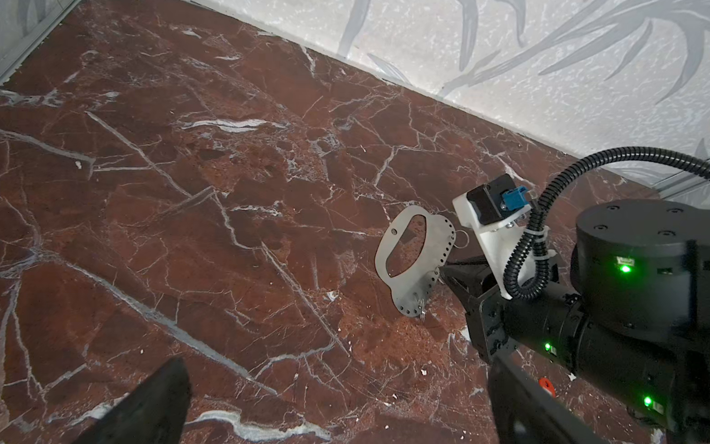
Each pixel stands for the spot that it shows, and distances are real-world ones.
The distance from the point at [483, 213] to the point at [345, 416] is 21.3 cm.
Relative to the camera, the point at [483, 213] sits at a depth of 26.6 cm.
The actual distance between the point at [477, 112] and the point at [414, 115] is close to 18.1 cm.
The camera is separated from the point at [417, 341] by 35.3 cm.
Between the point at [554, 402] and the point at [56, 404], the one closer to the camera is the point at [554, 402].
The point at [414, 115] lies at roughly 50.7 cm from the camera.
